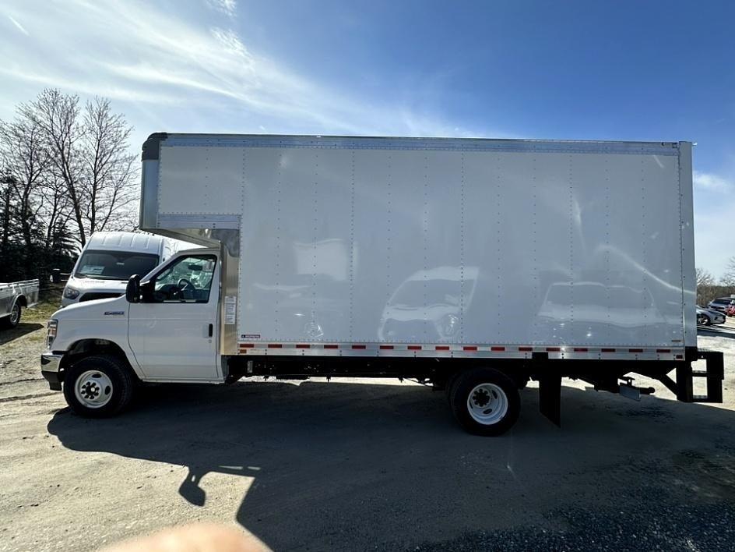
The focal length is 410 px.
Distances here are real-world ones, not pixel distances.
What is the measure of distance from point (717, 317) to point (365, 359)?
2615cm

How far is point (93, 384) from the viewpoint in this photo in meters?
5.28

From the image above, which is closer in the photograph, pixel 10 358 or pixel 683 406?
pixel 683 406

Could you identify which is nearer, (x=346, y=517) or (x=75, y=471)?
(x=346, y=517)

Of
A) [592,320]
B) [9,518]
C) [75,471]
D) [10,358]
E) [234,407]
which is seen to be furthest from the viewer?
[10,358]

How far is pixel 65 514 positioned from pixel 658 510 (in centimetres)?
484

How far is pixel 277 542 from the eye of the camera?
297 centimetres

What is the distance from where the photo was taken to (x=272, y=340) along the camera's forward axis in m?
4.94

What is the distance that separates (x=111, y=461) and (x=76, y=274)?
706cm

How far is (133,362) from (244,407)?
1.59 metres

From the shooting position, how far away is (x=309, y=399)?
21.0 feet

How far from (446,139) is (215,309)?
3498 mm

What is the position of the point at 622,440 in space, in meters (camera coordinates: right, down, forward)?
(3.14, 2.02, 5.10)

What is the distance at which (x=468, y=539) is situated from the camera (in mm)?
3037

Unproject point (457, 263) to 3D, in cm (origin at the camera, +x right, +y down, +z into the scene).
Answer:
(106, -14, 488)

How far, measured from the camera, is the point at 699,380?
8867 millimetres

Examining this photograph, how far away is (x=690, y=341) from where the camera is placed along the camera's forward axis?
486 cm

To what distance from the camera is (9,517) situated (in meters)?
3.22

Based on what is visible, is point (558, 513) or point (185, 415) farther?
point (185, 415)

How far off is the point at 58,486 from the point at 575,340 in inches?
215

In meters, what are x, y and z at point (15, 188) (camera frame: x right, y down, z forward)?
(-21.92, -5.46, 25.78)

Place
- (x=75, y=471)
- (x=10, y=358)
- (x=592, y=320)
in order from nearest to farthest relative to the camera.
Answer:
(x=75, y=471), (x=592, y=320), (x=10, y=358)

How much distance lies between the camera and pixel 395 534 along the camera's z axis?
3.08 m
